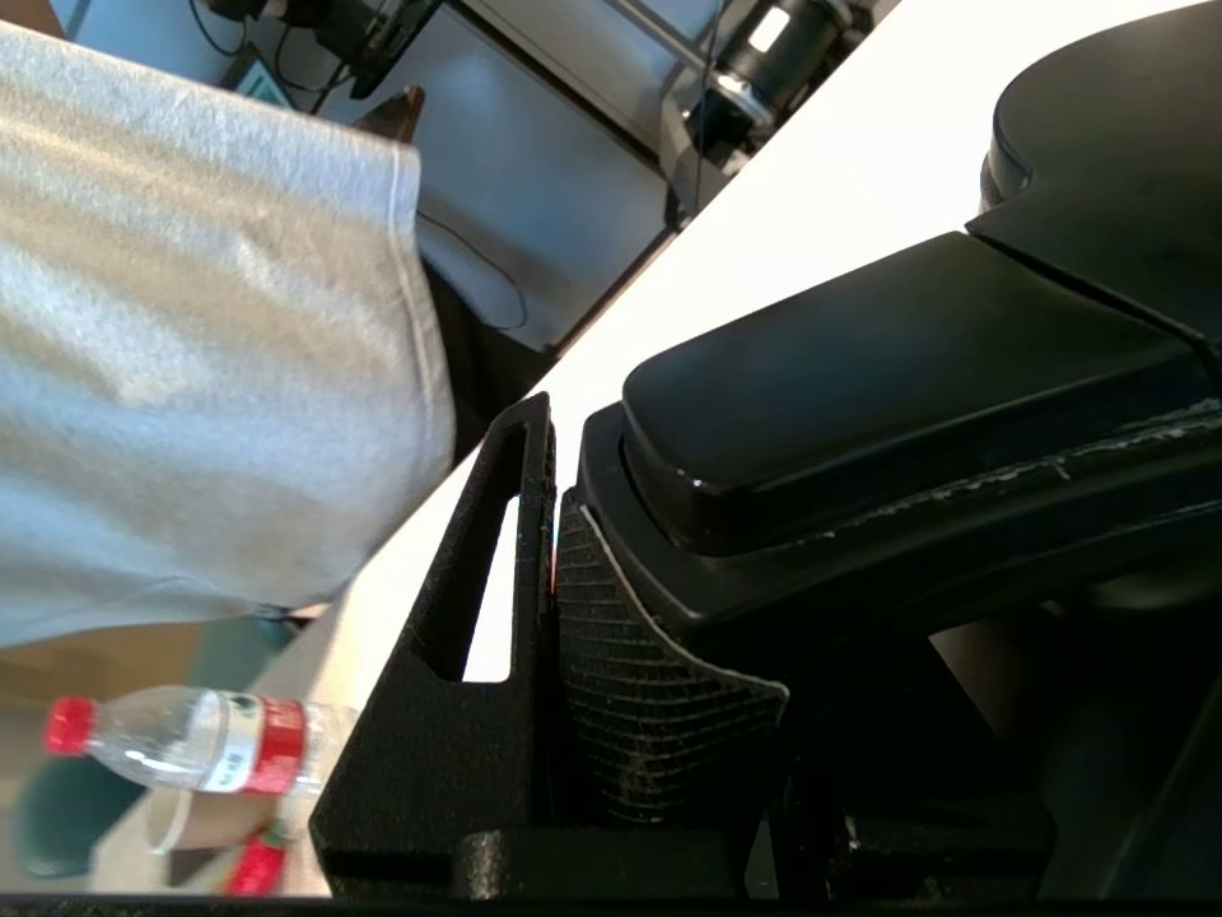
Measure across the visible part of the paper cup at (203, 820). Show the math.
Actual size ≈ 9.4 cm
Opposite edges: (145, 820), (269, 820)
Apparent size = 269 - 145 = 124 px
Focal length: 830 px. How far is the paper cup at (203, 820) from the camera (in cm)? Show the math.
Distance from the camera = focal length · actual size / apparent size = 830 · 9.4 / 124 = 62.9 cm
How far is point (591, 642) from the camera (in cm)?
7.8
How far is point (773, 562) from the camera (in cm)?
6.6
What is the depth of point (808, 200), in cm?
44.4
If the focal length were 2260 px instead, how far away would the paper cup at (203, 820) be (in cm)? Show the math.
Distance from the camera = focal length · actual size / apparent size = 2260 · 9.4 / 124 = 171.3 cm
